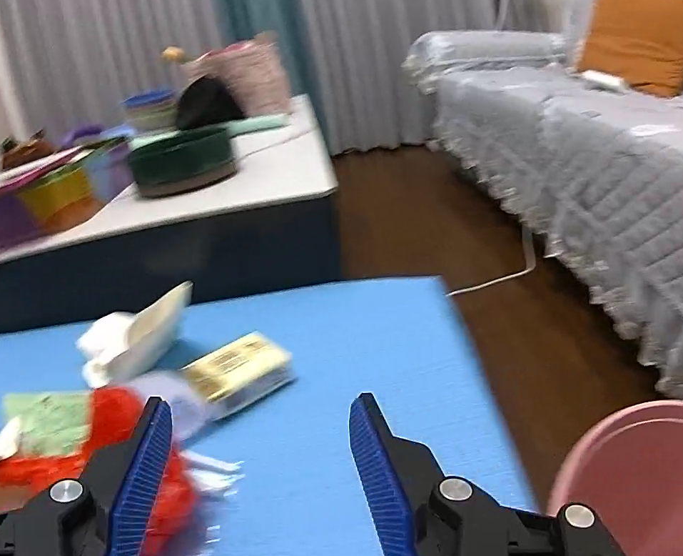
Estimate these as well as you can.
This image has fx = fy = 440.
Estimate how far the spot at (157, 212) lies from the spot at (393, 491) in the physical scene. 43 cm
Tell me the distance from the viewpoint to the spot at (529, 252). 113 cm
hey which is further back, the spot at (336, 354) or the spot at (393, 491) the spot at (336, 354)
Say which is nearer to the lens: the spot at (579, 261) or the spot at (375, 384). the spot at (375, 384)
